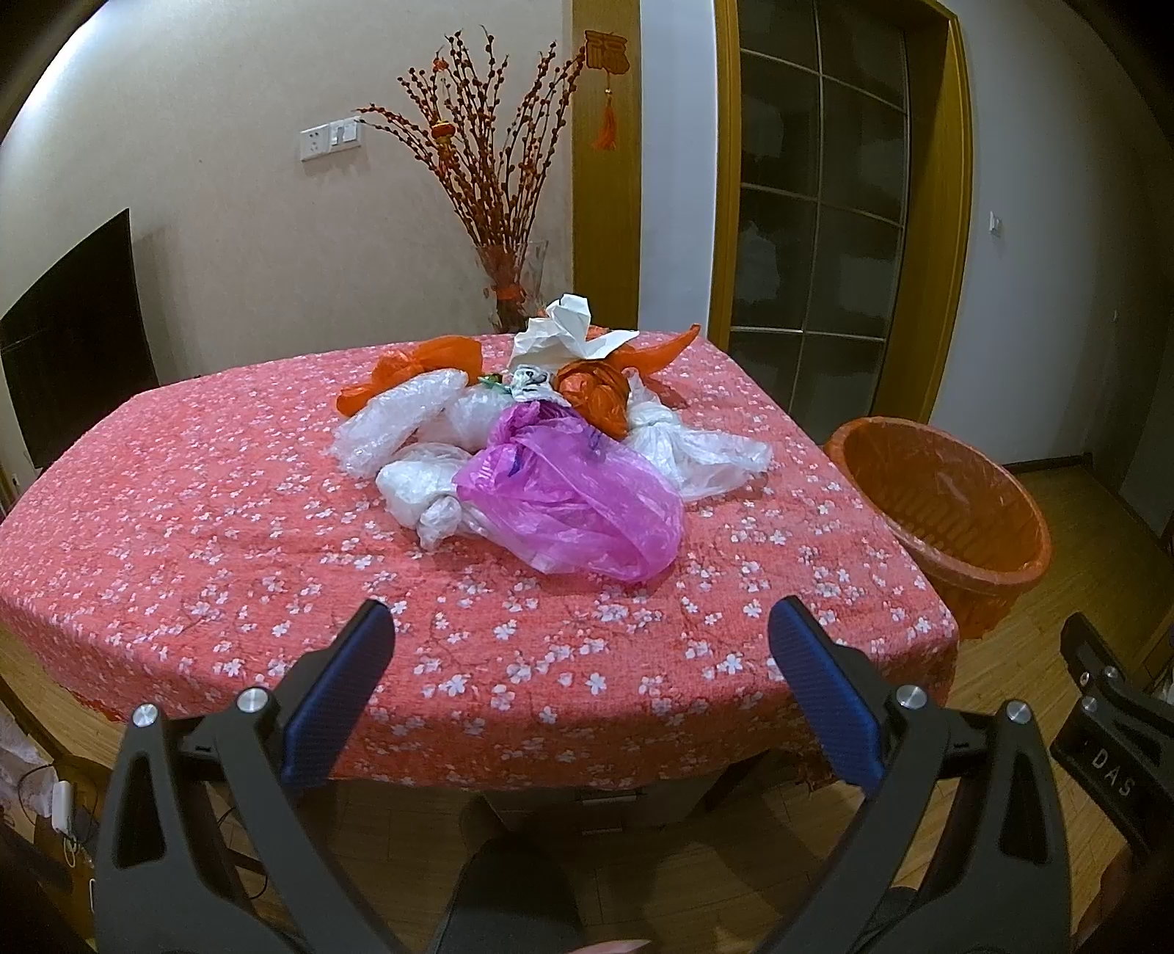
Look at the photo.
[request] For this image, determine the depth of the purple plastic bag. No need to be exact.
[reply] Close to 0.25 m.
[request] What's the purple plastic bag's width? No need to be exact.
[reply] Best guess: 0.13 m.
